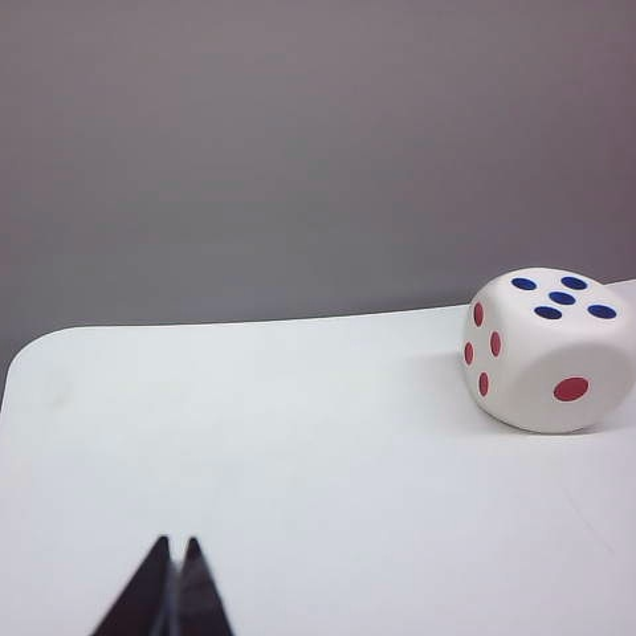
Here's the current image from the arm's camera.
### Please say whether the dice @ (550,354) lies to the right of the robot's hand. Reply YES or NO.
YES

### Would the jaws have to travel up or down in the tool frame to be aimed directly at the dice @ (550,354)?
Down.

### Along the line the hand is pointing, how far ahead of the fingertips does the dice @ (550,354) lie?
Roughly 0.249 metres.

